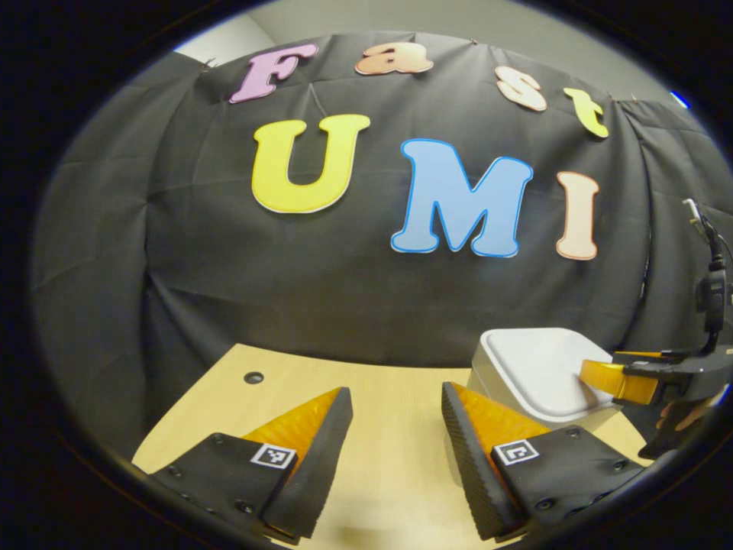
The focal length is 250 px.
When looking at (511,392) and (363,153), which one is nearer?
(511,392)

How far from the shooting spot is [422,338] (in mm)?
717

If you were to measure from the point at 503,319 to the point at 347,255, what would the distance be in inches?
21.21

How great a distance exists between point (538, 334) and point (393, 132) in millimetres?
662

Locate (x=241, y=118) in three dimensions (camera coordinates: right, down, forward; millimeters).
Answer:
(-440, -593, 578)

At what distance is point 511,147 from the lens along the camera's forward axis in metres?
0.545

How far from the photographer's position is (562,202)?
57.1 cm

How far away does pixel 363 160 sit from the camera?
0.602m

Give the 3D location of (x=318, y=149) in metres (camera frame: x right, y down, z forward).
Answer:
(-0.145, -0.403, 0.603)

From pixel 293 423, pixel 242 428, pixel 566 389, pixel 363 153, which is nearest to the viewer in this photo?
pixel 293 423

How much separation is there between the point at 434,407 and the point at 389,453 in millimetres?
215

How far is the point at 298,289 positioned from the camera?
700 mm

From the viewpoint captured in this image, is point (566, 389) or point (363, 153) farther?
point (363, 153)

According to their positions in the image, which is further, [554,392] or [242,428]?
[242,428]

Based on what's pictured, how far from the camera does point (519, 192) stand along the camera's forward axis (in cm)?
57.6

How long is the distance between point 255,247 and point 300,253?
147 mm

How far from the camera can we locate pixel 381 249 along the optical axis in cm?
65.8

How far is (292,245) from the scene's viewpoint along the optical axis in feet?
2.190

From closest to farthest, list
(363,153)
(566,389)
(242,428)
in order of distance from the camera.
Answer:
(566,389) → (242,428) → (363,153)

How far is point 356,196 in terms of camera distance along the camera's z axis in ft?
2.061

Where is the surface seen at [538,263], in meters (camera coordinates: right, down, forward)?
(0.536, -0.046, 0.629)

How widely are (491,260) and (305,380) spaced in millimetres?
685

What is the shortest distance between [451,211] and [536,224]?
0.939ft
